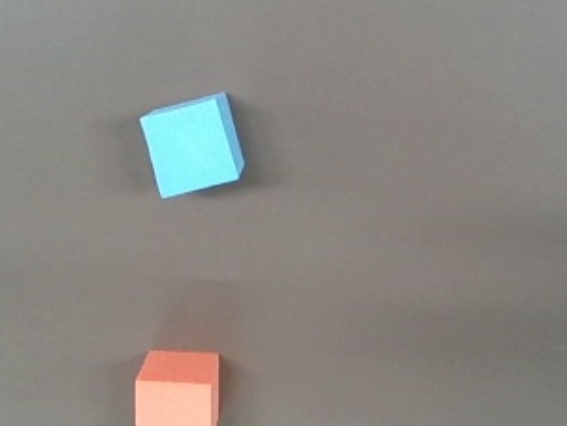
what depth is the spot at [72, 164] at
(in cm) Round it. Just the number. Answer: 59
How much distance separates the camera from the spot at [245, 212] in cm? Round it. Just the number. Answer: 60
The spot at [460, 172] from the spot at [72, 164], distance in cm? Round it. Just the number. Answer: 31
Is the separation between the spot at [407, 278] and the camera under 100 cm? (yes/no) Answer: Yes.
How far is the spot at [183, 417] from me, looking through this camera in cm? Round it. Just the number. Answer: 58
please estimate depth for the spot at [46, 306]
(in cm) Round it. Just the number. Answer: 62
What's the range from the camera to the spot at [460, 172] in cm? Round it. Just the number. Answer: 59
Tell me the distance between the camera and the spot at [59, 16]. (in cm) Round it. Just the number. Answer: 56
